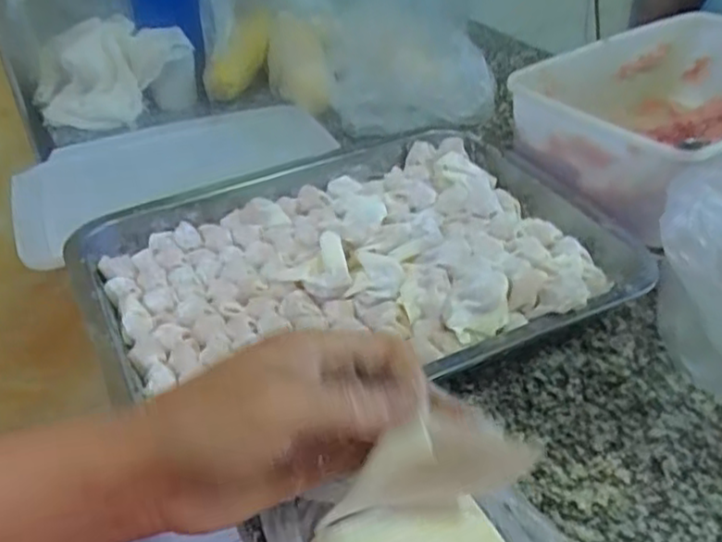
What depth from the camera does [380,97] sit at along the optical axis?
0.725 m

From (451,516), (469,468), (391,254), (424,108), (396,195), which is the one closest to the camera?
(469,468)

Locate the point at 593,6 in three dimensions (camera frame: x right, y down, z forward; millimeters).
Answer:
(466, -530, 1398)

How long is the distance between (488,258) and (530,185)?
14.3cm

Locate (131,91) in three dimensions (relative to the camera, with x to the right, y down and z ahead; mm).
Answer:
(-252, -198, 765)

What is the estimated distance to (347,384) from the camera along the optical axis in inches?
10.64

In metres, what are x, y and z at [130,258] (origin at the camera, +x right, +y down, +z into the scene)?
(-0.168, -0.009, 0.508)

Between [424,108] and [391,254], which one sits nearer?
[391,254]

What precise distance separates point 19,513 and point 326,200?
0.335 m

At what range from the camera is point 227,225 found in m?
0.544

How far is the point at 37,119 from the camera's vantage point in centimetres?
81.4

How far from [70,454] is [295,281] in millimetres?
218

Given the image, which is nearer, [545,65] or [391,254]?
[391,254]

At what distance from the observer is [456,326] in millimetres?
419

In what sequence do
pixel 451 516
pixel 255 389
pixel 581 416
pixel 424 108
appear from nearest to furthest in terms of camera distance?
pixel 255 389, pixel 451 516, pixel 581 416, pixel 424 108

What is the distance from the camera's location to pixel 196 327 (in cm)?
43.9

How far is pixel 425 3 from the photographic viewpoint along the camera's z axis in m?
0.727

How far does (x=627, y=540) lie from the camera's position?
355 mm

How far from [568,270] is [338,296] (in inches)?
5.95

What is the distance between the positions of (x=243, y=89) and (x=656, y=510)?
2.283ft

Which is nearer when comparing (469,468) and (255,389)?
(255,389)

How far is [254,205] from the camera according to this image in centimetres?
54.8
